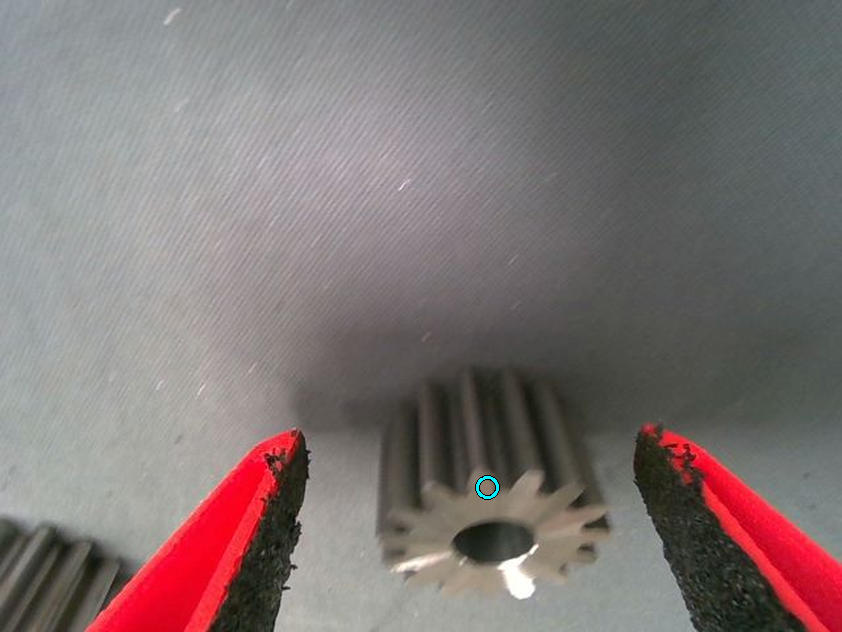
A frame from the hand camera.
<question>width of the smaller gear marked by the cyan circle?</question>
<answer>about 3.9 cm</answer>
